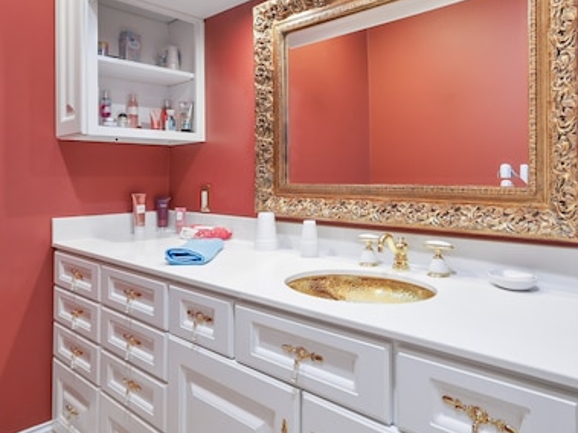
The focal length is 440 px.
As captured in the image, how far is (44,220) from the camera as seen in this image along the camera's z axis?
198 cm

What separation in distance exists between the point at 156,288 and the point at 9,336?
1002 millimetres

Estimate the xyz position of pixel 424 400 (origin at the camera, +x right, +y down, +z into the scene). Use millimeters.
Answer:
(234, 311, 753)

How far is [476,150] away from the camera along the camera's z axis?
3.84 feet

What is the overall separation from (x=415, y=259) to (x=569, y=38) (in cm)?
70

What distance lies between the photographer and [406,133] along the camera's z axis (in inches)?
51.7

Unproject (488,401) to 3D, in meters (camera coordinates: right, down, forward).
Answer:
(0.32, 0.29, 0.68)

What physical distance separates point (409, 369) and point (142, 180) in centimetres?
180

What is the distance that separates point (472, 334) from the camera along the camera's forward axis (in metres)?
0.74

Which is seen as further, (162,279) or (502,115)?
(162,279)

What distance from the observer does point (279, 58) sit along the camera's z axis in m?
1.66

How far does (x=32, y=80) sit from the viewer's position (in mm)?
1898

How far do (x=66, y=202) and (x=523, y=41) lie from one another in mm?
1895

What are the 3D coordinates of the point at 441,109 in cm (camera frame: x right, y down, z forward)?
(45, -32, 124)

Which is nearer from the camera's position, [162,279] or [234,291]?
[234,291]

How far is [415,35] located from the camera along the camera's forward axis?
1.28 metres

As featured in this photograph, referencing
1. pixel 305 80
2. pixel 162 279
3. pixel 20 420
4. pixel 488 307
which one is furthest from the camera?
pixel 20 420

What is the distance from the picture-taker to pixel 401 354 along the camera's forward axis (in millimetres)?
782

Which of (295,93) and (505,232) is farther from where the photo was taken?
(295,93)

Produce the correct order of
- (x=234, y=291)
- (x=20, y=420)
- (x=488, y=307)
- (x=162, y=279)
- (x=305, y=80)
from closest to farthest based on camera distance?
(x=488, y=307)
(x=234, y=291)
(x=162, y=279)
(x=305, y=80)
(x=20, y=420)

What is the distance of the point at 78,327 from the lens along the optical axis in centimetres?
180

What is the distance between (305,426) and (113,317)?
885mm

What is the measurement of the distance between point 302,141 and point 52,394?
1568 millimetres
